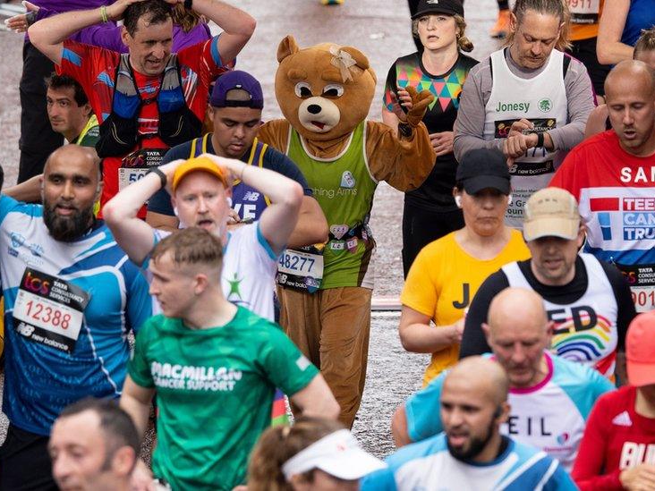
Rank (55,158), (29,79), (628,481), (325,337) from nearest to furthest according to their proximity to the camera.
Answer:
1. (628,481)
2. (55,158)
3. (325,337)
4. (29,79)

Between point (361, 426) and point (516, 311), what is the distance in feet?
20.9

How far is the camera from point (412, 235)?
54.7ft

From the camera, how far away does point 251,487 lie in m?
8.62

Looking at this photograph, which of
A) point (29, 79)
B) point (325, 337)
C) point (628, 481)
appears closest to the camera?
point (628, 481)

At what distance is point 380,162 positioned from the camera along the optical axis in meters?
14.9

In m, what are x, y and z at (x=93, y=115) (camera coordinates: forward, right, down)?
(17.12, -1.39, -0.77)

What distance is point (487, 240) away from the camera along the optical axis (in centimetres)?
1205

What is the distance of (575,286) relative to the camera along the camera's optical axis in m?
11.0

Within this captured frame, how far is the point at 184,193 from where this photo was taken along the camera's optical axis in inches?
447

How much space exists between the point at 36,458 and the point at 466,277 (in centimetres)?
193

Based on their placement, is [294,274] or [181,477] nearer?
[181,477]

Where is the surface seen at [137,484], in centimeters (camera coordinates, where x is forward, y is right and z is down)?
(943, -62, 78)

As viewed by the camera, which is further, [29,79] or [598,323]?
[29,79]

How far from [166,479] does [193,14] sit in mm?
6510

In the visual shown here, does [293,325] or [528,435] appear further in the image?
[293,325]

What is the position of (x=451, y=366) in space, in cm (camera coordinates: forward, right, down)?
(1191, 51, 50)

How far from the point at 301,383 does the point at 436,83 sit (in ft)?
20.9

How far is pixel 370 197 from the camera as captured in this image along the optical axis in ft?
49.4

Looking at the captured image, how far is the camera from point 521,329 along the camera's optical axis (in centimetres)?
984

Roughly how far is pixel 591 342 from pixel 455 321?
1017mm

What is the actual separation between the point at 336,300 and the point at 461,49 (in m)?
2.53

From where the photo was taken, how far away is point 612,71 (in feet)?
43.5
